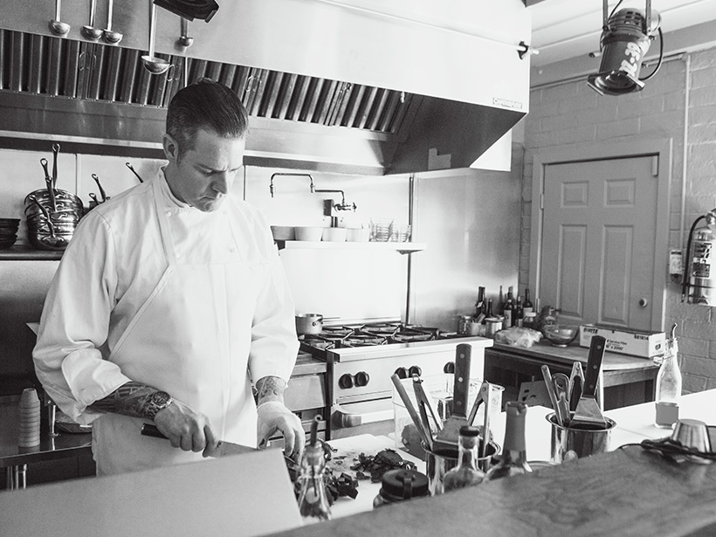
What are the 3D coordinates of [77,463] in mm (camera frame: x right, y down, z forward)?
(-1391, 965, 3183)

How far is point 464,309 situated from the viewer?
5.12 metres

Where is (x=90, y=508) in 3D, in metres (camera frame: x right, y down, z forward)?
(-0.33, 0.30, 0.80)

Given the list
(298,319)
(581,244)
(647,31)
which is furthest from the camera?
(581,244)

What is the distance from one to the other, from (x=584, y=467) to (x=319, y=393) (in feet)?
8.47

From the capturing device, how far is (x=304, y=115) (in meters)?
4.02

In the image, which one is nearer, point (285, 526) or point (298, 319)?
point (285, 526)

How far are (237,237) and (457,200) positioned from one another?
313cm

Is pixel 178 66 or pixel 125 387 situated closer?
pixel 125 387

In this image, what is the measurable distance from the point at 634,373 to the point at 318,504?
3468mm

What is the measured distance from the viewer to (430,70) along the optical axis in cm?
330

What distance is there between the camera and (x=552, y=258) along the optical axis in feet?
17.4

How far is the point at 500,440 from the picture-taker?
1.94 m

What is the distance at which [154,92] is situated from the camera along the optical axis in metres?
3.51

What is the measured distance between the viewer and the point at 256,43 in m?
2.83

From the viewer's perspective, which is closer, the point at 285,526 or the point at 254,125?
the point at 285,526

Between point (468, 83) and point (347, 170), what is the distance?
3.98 ft

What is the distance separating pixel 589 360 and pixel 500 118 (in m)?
2.50

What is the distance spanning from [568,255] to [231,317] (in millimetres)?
3716

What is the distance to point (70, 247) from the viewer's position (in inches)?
75.2

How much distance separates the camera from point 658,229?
14.6ft

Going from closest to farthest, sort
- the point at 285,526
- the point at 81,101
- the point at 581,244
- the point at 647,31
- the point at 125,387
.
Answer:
the point at 285,526 < the point at 125,387 < the point at 647,31 < the point at 81,101 < the point at 581,244

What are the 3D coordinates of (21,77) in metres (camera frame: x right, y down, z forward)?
(-1.66, -0.95, 3.16)
